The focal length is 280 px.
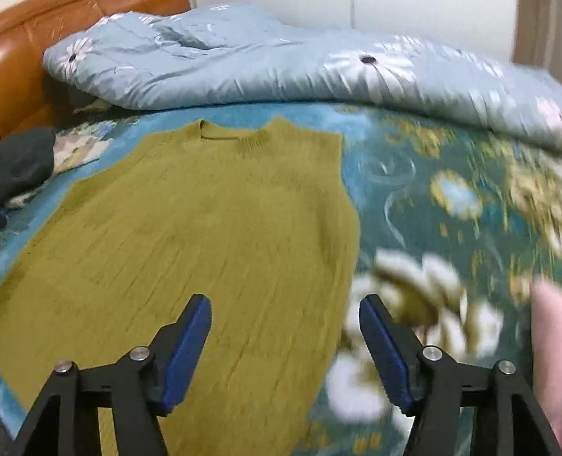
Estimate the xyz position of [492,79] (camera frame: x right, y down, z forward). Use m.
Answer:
(0.471, -0.332, 0.408)

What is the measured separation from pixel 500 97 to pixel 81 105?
1.216 m

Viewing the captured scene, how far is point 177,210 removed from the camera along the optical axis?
0.310 m

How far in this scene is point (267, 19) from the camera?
1.128 m

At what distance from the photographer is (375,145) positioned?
381 mm

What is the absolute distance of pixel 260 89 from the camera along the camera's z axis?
0.523 m

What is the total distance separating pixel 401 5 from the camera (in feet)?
3.567

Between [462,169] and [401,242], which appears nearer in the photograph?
[401,242]

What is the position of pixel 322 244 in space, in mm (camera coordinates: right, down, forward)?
(38, 15, 249)

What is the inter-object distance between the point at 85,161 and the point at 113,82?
291 mm

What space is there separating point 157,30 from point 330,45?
62.7cm

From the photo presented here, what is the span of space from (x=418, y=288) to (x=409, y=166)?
192mm

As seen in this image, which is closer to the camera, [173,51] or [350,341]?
[350,341]

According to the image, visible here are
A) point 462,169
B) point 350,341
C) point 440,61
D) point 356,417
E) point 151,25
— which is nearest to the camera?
point 356,417

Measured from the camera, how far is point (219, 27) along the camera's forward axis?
88.3 centimetres

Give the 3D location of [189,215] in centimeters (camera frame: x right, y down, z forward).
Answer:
(-10.4, -1.4, 30.0)

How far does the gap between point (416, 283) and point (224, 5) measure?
5.111 ft

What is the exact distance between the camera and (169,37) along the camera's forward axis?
752 millimetres

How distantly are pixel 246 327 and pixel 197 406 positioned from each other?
0.239 ft

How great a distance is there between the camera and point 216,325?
20.4 cm

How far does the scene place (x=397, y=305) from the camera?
20.5 centimetres

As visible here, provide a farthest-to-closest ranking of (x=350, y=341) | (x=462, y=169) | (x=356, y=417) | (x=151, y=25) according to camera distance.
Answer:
(x=151, y=25), (x=462, y=169), (x=350, y=341), (x=356, y=417)

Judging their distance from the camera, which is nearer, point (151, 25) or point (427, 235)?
point (427, 235)
